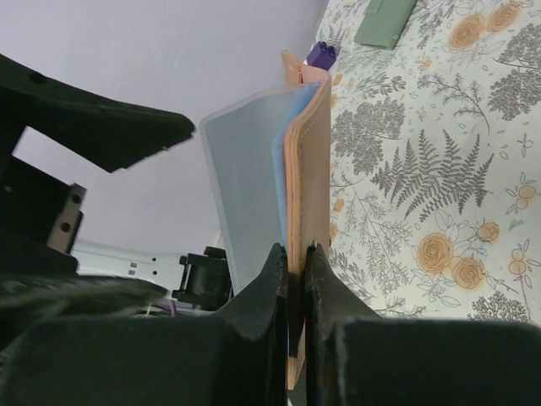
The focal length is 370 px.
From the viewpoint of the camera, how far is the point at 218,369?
3.2cm

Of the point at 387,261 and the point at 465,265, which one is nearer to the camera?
the point at 465,265

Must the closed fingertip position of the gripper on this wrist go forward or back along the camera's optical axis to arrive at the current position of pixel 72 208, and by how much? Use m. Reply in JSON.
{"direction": "forward", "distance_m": 0.076}

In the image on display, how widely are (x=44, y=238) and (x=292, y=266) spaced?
0.165 metres

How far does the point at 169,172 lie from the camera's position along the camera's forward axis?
2.594 ft

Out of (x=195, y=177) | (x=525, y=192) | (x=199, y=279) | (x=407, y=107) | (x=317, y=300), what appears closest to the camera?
(x=317, y=300)

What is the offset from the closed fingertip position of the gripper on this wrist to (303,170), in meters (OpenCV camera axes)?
(-0.003, -0.029, -0.052)

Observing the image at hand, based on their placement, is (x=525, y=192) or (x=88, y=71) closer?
(x=525, y=192)

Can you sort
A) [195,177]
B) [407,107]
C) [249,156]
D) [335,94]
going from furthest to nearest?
[195,177], [335,94], [407,107], [249,156]

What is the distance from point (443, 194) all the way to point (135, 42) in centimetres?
61.1

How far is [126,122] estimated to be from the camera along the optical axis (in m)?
0.201

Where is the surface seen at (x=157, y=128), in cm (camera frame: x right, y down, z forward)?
(-6.1, -4.0, 20.4)

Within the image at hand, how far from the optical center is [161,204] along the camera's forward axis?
31.82 inches

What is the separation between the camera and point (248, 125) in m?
0.141

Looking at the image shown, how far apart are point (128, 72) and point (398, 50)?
495 millimetres

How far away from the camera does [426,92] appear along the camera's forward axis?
0.402 metres

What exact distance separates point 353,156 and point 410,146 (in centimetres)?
10.2

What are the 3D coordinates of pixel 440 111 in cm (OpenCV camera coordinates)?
(18.2, -9.8, 37.6)

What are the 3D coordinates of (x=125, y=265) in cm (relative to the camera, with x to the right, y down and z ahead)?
(-19.3, 8.4, 50.6)

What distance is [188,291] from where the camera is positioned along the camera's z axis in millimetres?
504

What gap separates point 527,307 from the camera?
0.254 m

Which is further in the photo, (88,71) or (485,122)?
(88,71)

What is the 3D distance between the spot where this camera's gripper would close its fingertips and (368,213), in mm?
311

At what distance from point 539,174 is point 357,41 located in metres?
0.338

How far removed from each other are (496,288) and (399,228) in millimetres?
123

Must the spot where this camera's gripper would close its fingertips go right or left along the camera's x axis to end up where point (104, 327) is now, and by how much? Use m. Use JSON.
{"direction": "left", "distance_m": 0.027}

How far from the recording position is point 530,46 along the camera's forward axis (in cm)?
30.4
